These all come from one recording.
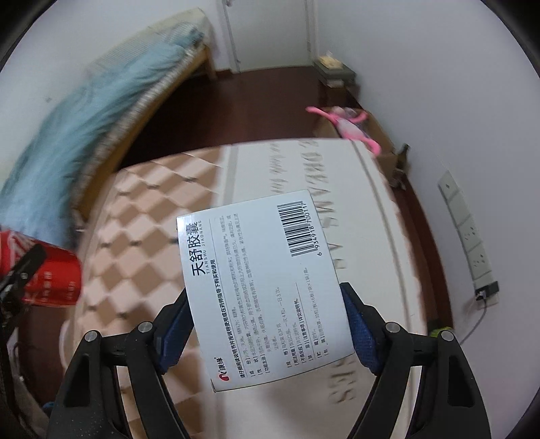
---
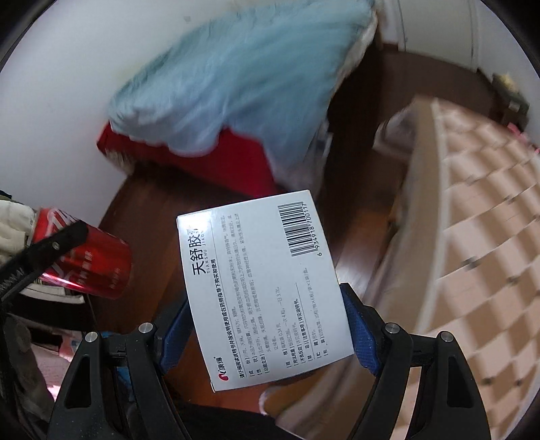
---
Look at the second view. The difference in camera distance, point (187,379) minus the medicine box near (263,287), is 51.4 cm.
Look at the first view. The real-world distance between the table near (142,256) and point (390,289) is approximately 34.7 cm.
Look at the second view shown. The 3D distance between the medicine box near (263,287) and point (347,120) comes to 106.4 cm.
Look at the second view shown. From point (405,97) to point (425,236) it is 122.9 cm.
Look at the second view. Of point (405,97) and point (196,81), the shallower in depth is point (196,81).
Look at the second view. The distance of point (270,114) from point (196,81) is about 22.4 cm.
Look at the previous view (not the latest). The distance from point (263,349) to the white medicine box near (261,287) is 2.7 cm.
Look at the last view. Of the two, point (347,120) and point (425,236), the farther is point (347,120).
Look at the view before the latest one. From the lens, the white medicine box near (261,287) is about 8.5 cm away.
